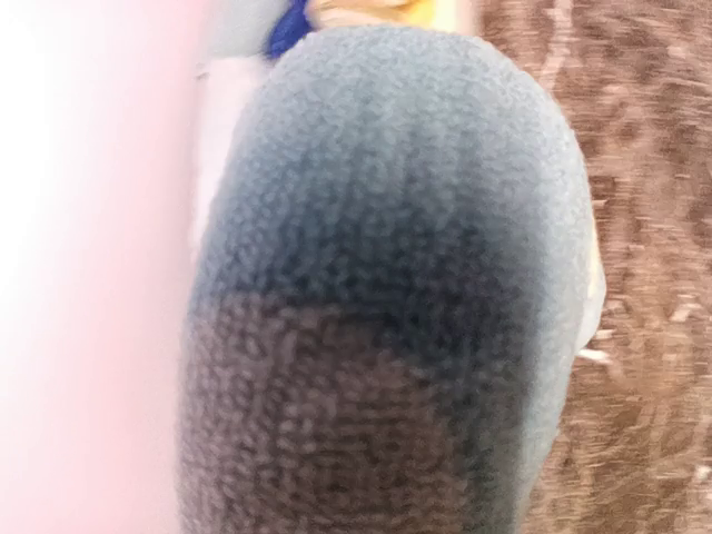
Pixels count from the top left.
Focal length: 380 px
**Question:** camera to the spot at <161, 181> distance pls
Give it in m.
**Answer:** 0.420 m

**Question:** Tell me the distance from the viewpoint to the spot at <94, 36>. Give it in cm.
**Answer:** 32.6 cm

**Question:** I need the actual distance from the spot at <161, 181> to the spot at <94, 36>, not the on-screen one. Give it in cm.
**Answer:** 20.9 cm

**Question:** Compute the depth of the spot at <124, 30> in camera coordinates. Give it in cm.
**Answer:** 35.0 cm

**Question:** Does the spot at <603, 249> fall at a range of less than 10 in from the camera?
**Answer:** yes

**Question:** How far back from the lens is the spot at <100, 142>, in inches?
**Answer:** 14.1 in

